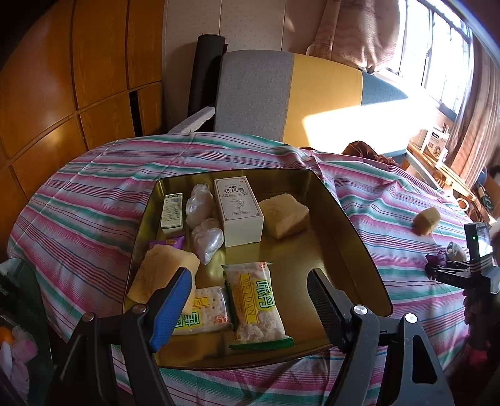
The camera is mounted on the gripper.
Query: Find the true width of the white box at (239, 210).
[A] 3.0 cm [B] 5.1 cm [C] 1.7 cm
Result: [B]
Query: distance camera the gold tin tray at (350, 237)
[A] 12.2 cm [B] 23.9 cm [C] 46.8 cm
Result: [B]
Query: If I'm looking through this camera, how far away is the white box at (239, 210)?
[A] 17.5 cm [B] 24.7 cm [C] 12.4 cm
Result: [B]
Query: Estimate how far the gold tin tray at (350, 237) lies from the small green box at (172, 214) in the physical scene.
[A] 14.4 cm [B] 25.5 cm [C] 45.3 cm
Result: [B]
Query: Work out how far the small green box at (172, 214) is from the camera's viewpoint.
[A] 26.4 cm [B] 14.1 cm
Result: [A]
